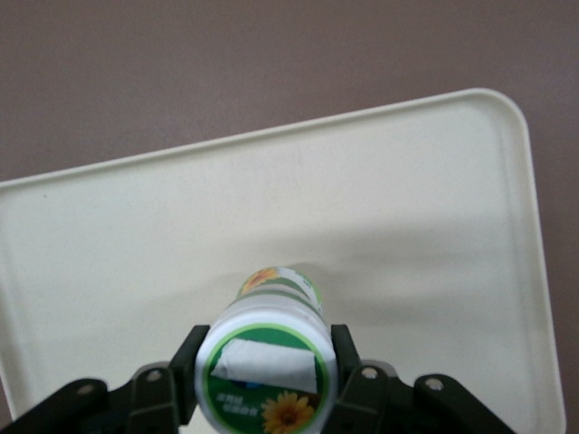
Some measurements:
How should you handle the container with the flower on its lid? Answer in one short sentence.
Grip it by its sides firmly enough that it doesn't slip, but without squeezing hard enough to dent it.
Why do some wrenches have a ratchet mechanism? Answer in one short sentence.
A ratchet lets you keep turning a fastener in one direction without taking the wrench off and repositioning it after each stroke.
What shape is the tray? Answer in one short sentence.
The tray looks rectangular with rounded corners.
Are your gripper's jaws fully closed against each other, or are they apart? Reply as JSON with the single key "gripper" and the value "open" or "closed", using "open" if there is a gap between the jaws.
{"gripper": "open"}
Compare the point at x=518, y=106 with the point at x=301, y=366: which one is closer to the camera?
point at x=301, y=366
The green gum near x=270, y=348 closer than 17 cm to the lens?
Yep
